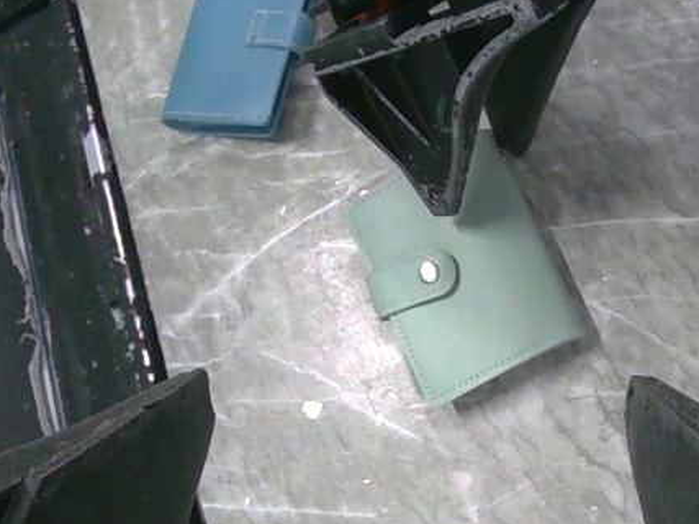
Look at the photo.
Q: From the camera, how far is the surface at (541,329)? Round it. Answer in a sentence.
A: Measured from the camera, the surface at (541,329) is 0.29 metres away.
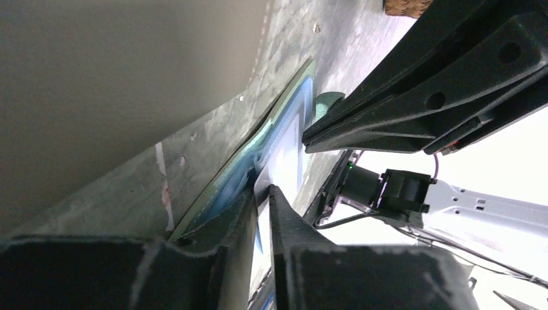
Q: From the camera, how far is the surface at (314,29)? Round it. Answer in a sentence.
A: Measured from the camera, the surface at (314,29) is 0.16 metres away.
